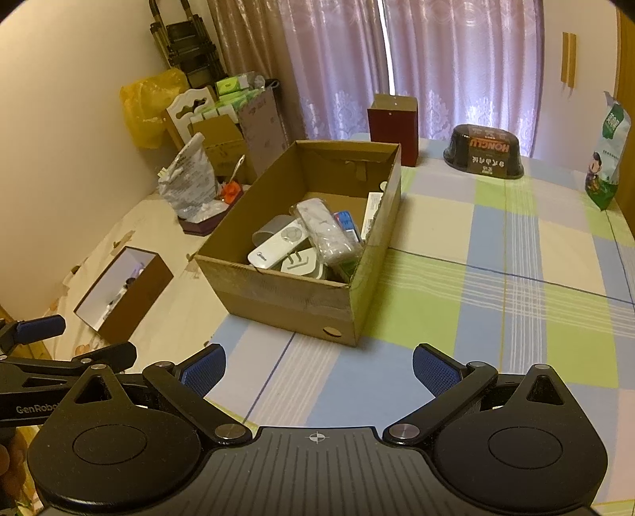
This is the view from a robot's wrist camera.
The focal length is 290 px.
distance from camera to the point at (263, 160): 130.5 centimetres
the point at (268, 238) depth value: 47.2 centimetres
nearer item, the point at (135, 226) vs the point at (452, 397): the point at (452, 397)
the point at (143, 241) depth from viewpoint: 117.9 centimetres
